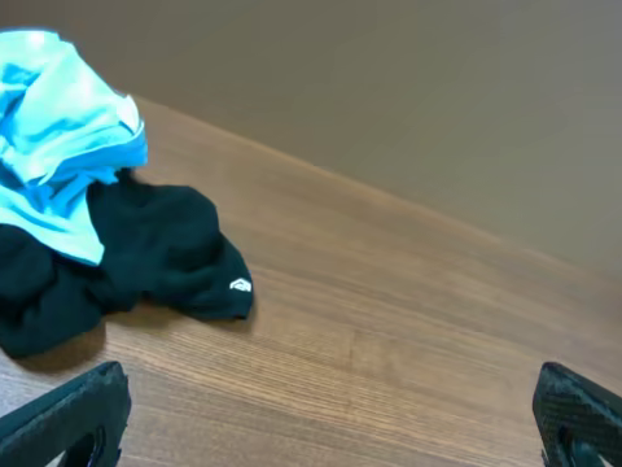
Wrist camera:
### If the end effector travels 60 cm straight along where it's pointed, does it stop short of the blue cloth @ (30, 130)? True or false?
False.

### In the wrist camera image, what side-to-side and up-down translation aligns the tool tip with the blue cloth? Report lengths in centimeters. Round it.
Left: 23 cm; up: 1 cm.

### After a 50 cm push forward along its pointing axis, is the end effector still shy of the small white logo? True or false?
False.

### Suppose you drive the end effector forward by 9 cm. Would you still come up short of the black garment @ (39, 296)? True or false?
True.

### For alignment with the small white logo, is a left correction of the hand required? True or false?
True.

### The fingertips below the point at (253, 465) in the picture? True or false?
False.

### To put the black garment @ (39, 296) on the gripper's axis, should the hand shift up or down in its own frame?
Down.

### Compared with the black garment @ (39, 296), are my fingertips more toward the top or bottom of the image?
Bottom.

